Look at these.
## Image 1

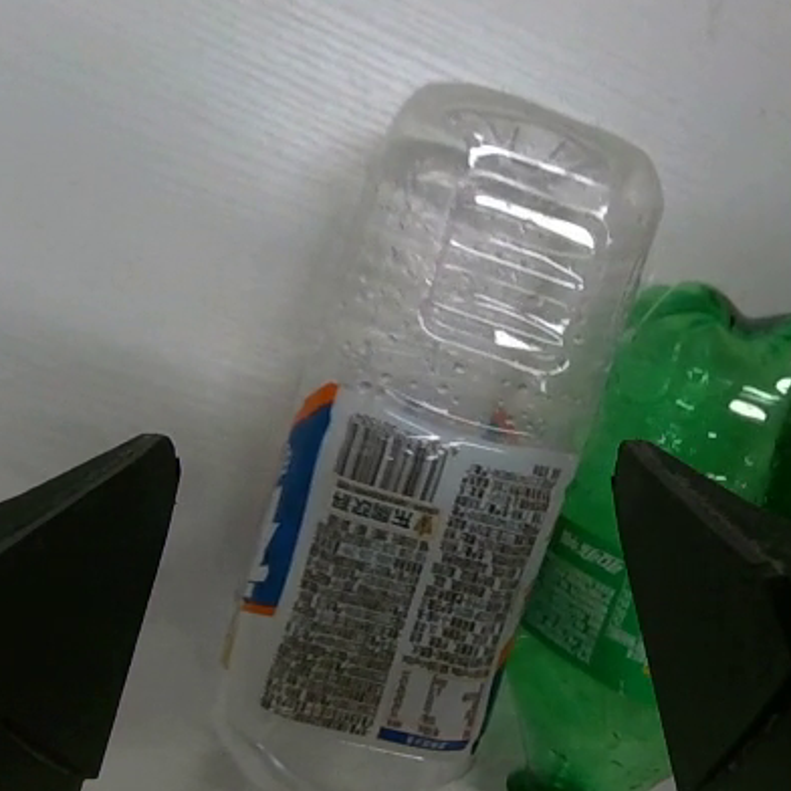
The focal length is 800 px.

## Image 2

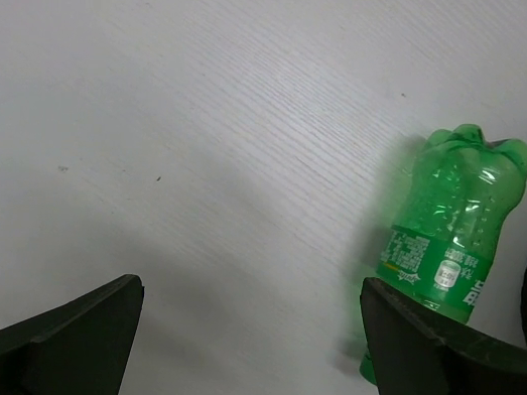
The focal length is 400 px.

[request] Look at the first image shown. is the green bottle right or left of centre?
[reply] Right
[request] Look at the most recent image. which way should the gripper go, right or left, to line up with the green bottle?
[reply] Right
